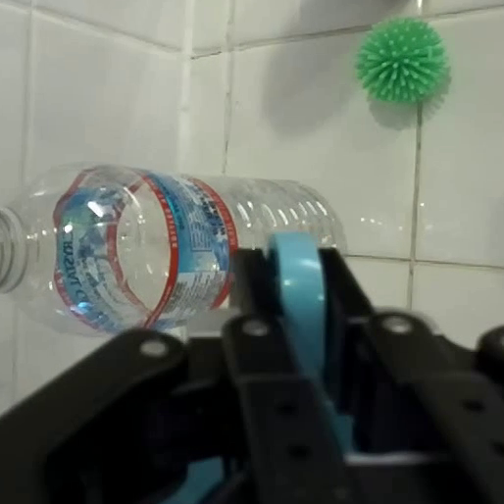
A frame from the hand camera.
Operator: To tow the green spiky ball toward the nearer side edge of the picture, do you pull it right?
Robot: yes
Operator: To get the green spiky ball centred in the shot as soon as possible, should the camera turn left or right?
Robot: right
